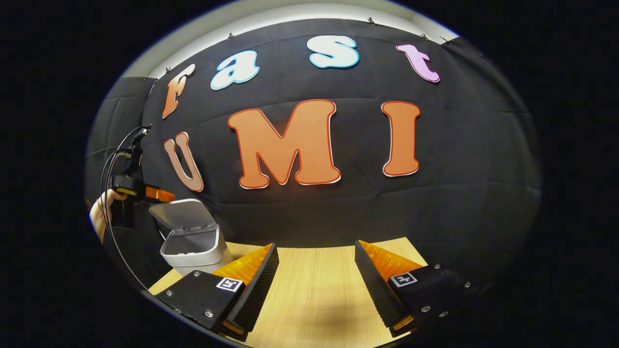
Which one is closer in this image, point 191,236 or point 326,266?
point 191,236

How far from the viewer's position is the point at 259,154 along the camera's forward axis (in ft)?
1.675

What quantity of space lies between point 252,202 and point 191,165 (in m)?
0.306

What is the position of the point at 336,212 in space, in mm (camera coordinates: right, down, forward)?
(101, 150, 567)

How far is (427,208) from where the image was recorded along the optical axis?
540 millimetres

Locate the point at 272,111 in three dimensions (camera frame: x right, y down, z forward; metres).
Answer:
(-0.129, -0.256, 0.464)

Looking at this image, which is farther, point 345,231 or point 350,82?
point 345,231

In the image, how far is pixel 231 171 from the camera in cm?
53.9

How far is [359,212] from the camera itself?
22.14 inches

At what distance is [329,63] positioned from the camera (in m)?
0.400

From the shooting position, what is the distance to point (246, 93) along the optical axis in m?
0.446

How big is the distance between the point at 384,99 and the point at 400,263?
549mm

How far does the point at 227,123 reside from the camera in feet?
1.578

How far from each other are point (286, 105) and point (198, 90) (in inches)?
17.38

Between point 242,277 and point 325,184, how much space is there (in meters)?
0.470

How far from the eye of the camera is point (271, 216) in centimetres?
59.2

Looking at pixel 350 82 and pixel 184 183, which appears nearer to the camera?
pixel 350 82
